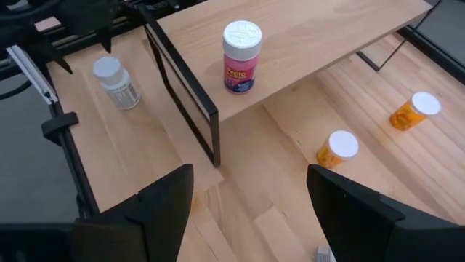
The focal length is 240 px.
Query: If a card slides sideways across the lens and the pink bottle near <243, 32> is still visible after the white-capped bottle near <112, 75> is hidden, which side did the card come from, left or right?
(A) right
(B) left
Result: B
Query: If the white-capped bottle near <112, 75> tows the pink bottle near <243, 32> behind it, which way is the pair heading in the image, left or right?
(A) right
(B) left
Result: B
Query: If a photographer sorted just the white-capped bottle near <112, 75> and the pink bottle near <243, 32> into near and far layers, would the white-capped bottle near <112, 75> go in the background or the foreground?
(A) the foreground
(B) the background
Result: B
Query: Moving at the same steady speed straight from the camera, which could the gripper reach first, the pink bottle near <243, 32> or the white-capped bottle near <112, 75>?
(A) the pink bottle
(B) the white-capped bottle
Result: A
